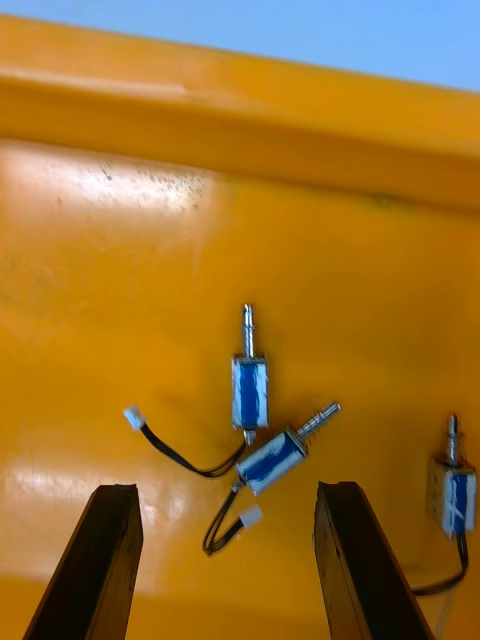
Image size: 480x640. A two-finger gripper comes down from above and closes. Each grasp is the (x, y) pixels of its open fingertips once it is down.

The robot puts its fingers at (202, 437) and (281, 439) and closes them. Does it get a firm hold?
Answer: No

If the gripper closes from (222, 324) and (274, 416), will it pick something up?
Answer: No

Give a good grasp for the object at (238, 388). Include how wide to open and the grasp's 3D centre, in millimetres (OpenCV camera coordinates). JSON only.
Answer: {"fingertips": [[208, 376], [290, 373]], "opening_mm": 37, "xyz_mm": [8, 29, 177]}

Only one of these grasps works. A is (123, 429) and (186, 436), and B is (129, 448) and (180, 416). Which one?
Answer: B

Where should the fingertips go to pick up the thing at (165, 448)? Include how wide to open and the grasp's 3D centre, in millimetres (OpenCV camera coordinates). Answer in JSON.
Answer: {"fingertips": [[134, 449], [178, 418]], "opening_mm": 27, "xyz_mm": [-35, 58, 184]}

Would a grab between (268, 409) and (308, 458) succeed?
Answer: No

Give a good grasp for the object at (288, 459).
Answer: [[244, 486], [310, 380]]

